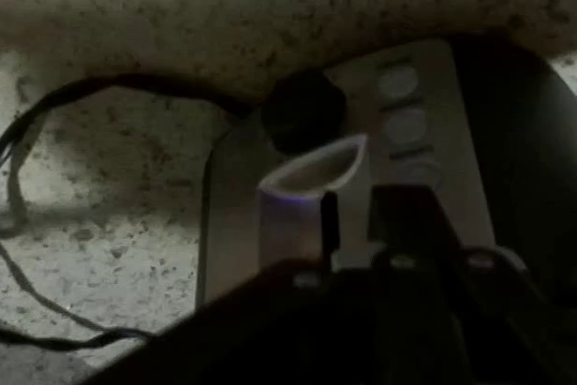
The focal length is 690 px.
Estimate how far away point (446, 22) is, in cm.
25.5
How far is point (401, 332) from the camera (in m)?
0.099
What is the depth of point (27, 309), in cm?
39.3
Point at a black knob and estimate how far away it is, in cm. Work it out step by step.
Position in the image: (304, 101)
Edge pixels: (266, 130), (342, 92)
Apparent size = √((342 - 266)² + (130 - 92)²) = 85 px
Real size ≈ 2.8 cm
Distance = focal length × real size / apparent size = 690 × 2.8 / 85 = 22.7 cm
